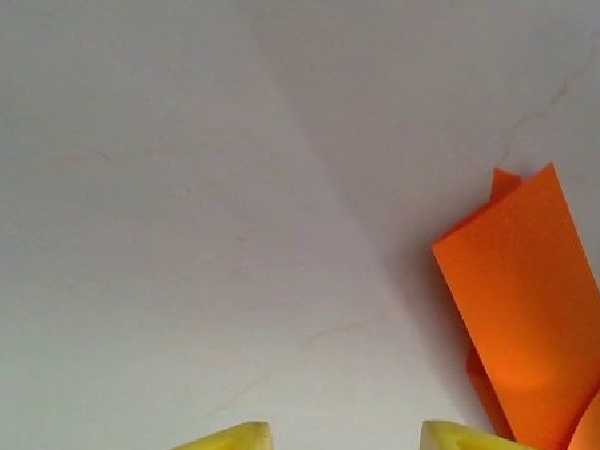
**Question:** Compute the depth of pixel (183, 147) in camera coordinates.
[A] 19 cm
[B] 11 cm
[C] 4 cm
[D] 6 cm
**Answer:** [A]

**Question:** What is the distance between the camera and pixel (187, 16)?
[A] 20 cm
[B] 40 cm
[C] 10 cm
**Answer:** [A]

**Question:** In this image, is pixel (70, 212) over 40 cm away from the camera?
[A] No
[B] Yes
**Answer:** [A]

**Question:** Estimate the distance between the camera and pixel (107, 91).
[A] 13 cm
[B] 18 cm
**Answer:** [B]

